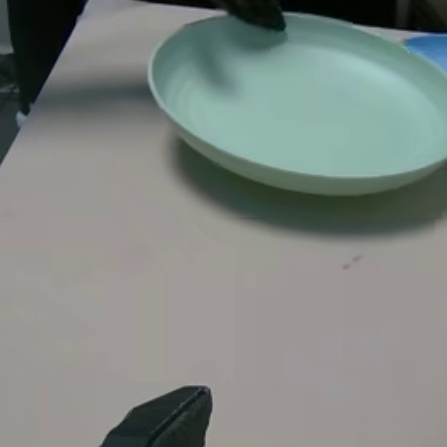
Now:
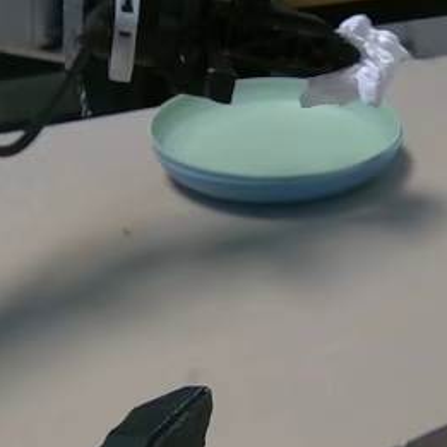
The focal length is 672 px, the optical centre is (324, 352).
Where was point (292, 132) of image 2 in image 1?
out of view
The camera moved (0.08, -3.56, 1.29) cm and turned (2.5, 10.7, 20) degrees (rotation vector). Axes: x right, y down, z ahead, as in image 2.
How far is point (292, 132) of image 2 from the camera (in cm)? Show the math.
Same point in image 1: out of view, so can't triangulate
Estimated depth ≈ 53.6 cm
